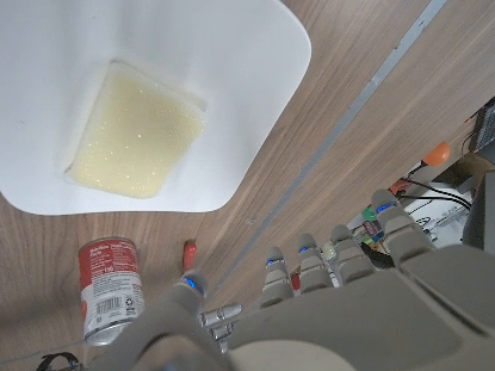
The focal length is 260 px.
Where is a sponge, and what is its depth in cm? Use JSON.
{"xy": [135, 128], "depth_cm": 19.5}
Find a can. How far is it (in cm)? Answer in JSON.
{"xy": [111, 294], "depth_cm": 29.2}
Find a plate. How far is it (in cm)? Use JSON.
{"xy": [26, 66], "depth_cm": 15.0}
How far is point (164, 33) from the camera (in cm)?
16.5
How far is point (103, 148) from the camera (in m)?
0.201
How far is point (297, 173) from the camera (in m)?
0.368
